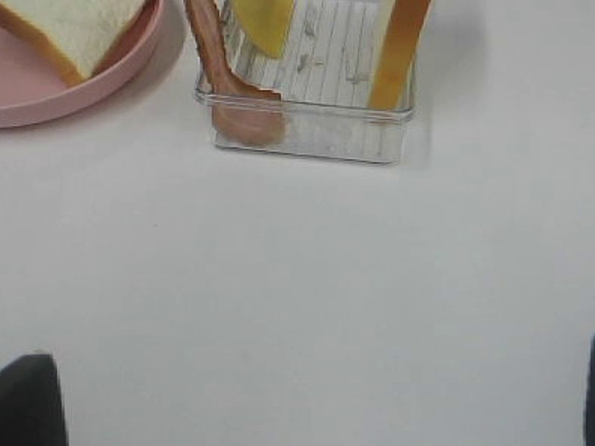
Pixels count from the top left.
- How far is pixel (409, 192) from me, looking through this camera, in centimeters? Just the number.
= 46.2
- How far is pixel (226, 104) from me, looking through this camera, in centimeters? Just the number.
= 44.7
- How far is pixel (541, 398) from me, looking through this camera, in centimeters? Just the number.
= 37.9
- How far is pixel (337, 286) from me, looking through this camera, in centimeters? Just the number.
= 42.1
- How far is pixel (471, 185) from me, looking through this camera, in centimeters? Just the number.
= 46.5
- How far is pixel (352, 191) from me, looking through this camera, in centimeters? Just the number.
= 46.3
